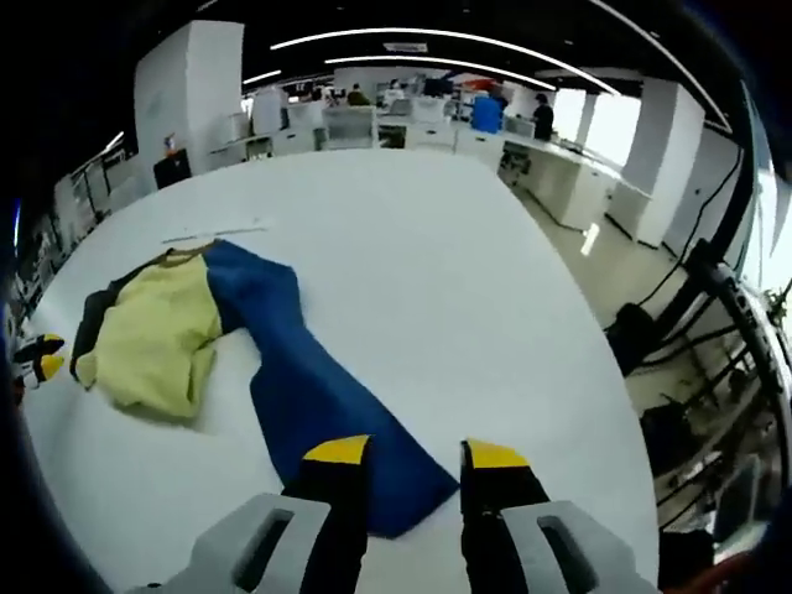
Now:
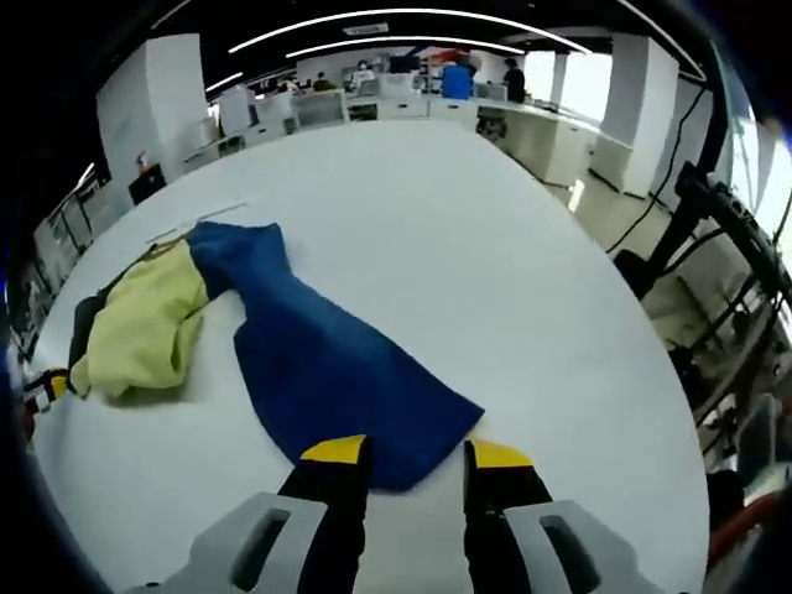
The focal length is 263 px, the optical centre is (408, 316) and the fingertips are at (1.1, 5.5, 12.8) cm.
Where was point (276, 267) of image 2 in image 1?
[291, 318]
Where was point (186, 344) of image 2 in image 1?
[200, 378]
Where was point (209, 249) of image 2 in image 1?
[226, 280]
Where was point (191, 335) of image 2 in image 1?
[205, 369]
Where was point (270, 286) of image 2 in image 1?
[284, 337]
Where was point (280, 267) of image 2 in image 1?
[294, 318]
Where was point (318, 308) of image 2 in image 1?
[329, 371]
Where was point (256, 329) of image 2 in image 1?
[269, 380]
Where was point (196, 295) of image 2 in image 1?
[210, 327]
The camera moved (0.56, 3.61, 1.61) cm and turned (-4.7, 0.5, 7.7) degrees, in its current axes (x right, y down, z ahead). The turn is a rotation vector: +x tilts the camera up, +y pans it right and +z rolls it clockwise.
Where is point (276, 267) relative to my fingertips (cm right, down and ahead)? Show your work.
Match in image 1: (291, 318)
Lens distortion: too large to triangulate
Depth: about 18.2 cm
Right of the camera: about -10.2 cm
Down from the camera: about -3.7 cm
From the fingertips = (right, down, depth) - fingertips = (-10.2, -3.7, 18.2) - (1.1, 5.5, 12.8) = (-11.3, -9.2, 5.4) cm
Would closing now pinch that exact spot? no
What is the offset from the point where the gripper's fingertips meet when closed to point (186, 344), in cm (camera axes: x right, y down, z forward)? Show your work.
Match in image 1: (200, 378)
Lens distortion: too large to triangulate
Depth: about 14.2 cm
Right of the camera: about -16.5 cm
Down from the camera: about 2.1 cm
From the fingertips = (right, down, depth) - fingertips = (-16.5, 2.1, 14.2) - (1.1, 5.5, 12.8) = (-17.6, -3.4, 1.4) cm
Would closing now pinch that exact spot? no
